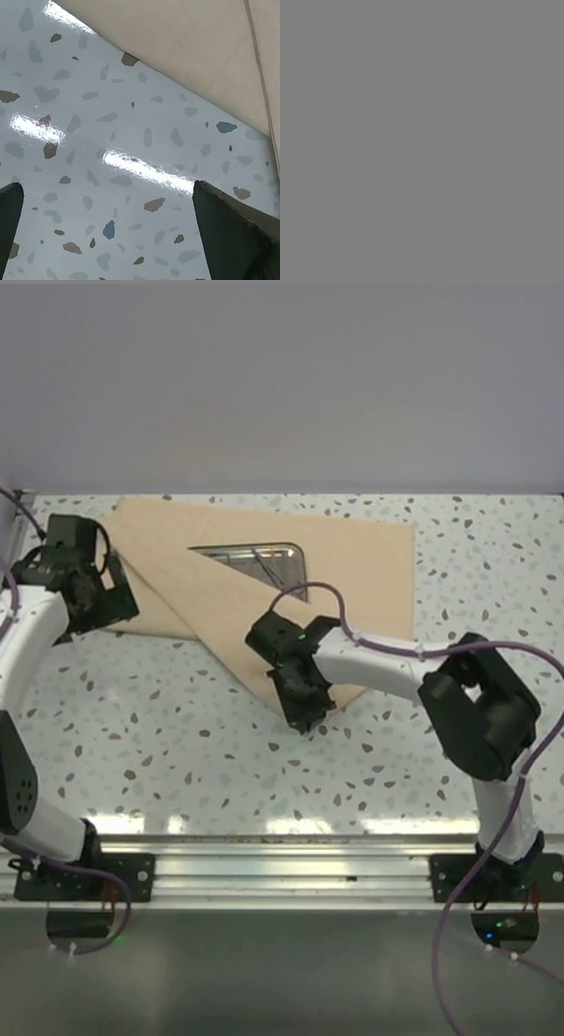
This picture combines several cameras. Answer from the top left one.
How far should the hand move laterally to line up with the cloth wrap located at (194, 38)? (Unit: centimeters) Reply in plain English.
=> The sideways correction needed to align the end effector with the cloth wrap located at (194, 38) is 7 cm right.
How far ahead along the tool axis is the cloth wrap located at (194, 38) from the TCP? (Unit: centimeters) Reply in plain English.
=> Moving straight along its axis, the tool tip reaches the level of the cloth wrap located at (194, 38) after 15 cm.
